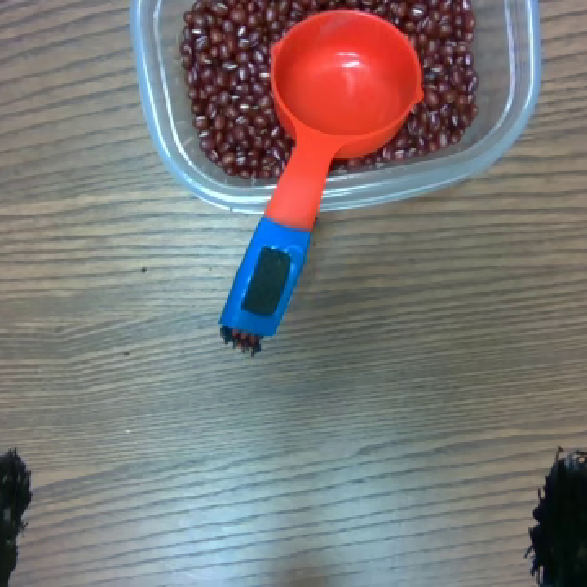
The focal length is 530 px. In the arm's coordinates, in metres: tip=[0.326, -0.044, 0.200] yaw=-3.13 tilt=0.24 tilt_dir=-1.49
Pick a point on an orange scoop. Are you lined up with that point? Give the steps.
Orange scoop: pixel (346, 64)
Going straight down, the gripper lands at: (298, 285)
Gap right in the image ≈ 0.021 m
Gap up in the image ≈ 0.111 m
Image right, in the arm's axes = (cos(yaw), sin(yaw)) = (cos(-3.13), sin(-3.13)) = (-1.000, -0.012)
Image up, in the arm's axes = (-sin(yaw), cos(yaw)) = (0.012, -1.000)
Move = gap right * image right + gap up * image up = 0.021 * (-1.000, -0.012) + 0.111 * (0.012, -1.000) = (-0.020, -0.111) m
Target = tip + move = (0.326, -0.044) + (-0.020, -0.111) = (0.306, -0.155) m
Distance to move = sqrt((-0.020)^2 + (-0.111)^2) = 0.113 m
Lined up (within 0.02 m)? 0.113 >= 0.02, so no
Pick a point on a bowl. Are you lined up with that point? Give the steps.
Bowl: pixel (506, 46)
Going straight down, the gripper lands at: (298, 285)
Gap right in the image ≈ 0.084 m
Gap up in the image ≈ 0.111 m
Image right, in the arm's axes = (cos(yaw), sin(yaw)) = (cos(-3.13), sin(-3.13)) = (-1.000, -0.012)
Image up, in the arm's axes = (-sin(yaw), cos(yaw)) = (0.012, -1.000)
Move = gap right * image right + gap up * image up = 0.084 * (-1.000, -0.012) + 0.111 * (0.012, -1.000) = (-0.083, -0.112) m
Target = tip + move = (0.326, -0.044) + (-0.083, -0.112) = (0.243, -0.156) m
Distance to move = sqrt((-0.083)^2 + (-0.112)^2) = 0.139 m
Lined up (within 0.02 m)? 0.139 >= 0.02, so no
